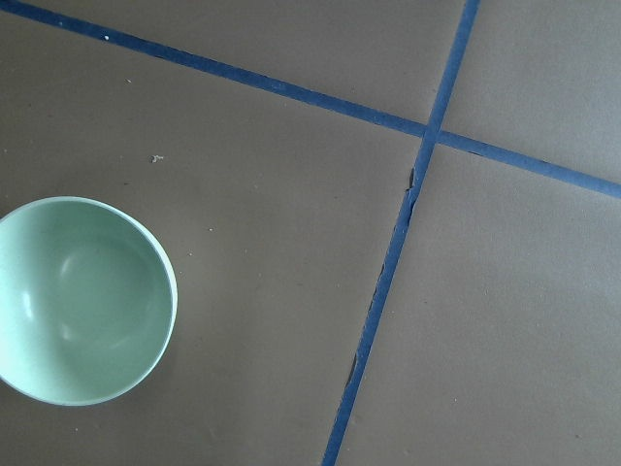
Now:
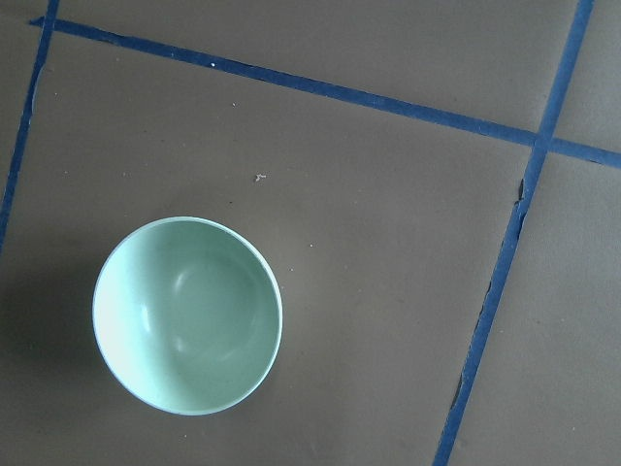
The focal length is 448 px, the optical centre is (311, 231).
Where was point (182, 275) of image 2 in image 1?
[70, 259]
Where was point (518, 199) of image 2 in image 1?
[409, 187]
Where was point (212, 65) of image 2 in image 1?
[106, 38]
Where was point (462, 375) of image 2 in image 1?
[356, 354]
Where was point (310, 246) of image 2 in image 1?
[210, 230]
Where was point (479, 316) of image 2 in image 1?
[373, 298]
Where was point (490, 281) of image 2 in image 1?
[383, 264]
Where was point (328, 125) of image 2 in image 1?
[228, 108]
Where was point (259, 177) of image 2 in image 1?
[156, 158]
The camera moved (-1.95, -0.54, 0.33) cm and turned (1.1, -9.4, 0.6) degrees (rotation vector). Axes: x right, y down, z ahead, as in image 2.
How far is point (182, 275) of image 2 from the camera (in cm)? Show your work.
Same point in image 1: (70, 259)
Lens distortion: small
Without the rotation = (70, 259) rotated by (-1.1, 9.4, -0.6) degrees = (158, 267)
Parallax in x = 158 - 182 = -24 px
Pixels from centre = 158 - 311 = -153 px
Depth = (focal length × move right - pixels from centre × move ahead) / parallax = (448 × (-1.95) - (-153) × 0.33) / (-24) = (-873.6 - (-50.49)) / (-24) = -823.11 / (-24) = 34.3 cm
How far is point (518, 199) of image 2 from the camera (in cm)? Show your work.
Same point in image 1: (409, 187)
Lens distortion: small
Without the rotation = (409, 187) rotated by (-1.1, 9.4, -0.6) degrees = (489, 192)
Parallax in x = 489 - 518 = -29 px
Pixels from centre = 489 - 311 = 178 px
Depth = (focal length × move right - pixels from centre × move ahead) / parallax = (448 × (-1.95) - 178 × 0.33) / (-29) = (-873.6 - 58.74) / (-29) = -932.34 / (-29) = 32.1 cm
